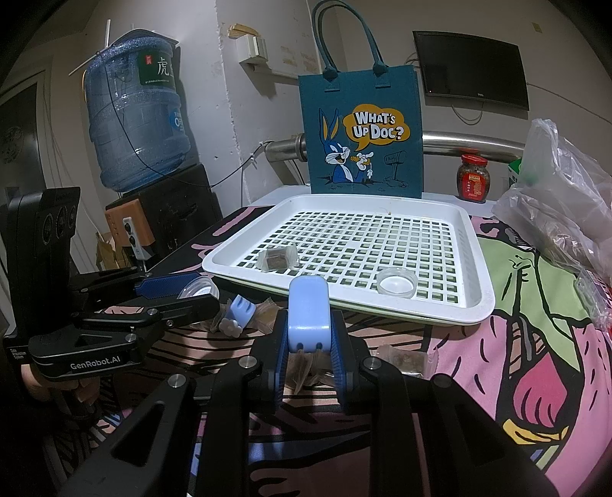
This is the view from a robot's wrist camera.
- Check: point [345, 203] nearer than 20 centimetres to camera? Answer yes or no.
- No.
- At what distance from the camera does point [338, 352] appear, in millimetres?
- 86 millimetres.
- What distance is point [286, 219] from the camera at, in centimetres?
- 40.6 centimetres.
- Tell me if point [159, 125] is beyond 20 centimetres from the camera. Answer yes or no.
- Yes.
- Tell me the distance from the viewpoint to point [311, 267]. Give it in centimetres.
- 26.9 centimetres.
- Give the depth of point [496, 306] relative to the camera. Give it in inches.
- 6.9 inches.
